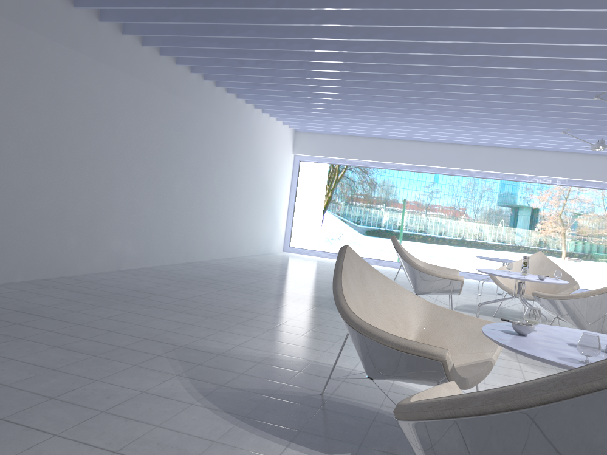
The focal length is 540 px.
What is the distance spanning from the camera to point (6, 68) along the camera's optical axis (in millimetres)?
4243

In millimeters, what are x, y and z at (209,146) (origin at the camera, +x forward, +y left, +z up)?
(7549, 1310, 1140)

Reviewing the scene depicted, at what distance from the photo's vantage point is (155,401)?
2.34m

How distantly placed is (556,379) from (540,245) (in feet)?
37.1

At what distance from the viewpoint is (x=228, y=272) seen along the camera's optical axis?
6.85 metres

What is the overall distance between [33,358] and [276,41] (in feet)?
12.5

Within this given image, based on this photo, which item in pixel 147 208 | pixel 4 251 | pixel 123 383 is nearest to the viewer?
pixel 123 383

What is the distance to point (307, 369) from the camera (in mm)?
3086

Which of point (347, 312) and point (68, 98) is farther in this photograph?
point (68, 98)

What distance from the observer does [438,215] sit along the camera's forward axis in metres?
11.7

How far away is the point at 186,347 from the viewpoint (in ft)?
10.6

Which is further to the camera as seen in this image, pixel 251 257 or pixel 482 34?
pixel 251 257

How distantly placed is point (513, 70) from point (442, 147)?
184 inches

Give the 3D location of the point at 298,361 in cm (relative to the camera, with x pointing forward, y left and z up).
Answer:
(321, 3, -80)

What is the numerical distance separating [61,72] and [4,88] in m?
0.64

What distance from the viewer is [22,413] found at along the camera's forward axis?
2059 millimetres

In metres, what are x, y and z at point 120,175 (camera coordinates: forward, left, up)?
(5.75, 1.95, 0.55)

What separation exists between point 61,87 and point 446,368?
4297 millimetres

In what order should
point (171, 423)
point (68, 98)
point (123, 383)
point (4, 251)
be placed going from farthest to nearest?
1. point (68, 98)
2. point (4, 251)
3. point (123, 383)
4. point (171, 423)

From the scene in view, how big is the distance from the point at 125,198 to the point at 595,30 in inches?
185

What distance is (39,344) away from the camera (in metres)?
2.95

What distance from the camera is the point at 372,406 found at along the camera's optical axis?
261cm

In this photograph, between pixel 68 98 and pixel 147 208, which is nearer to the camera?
pixel 68 98
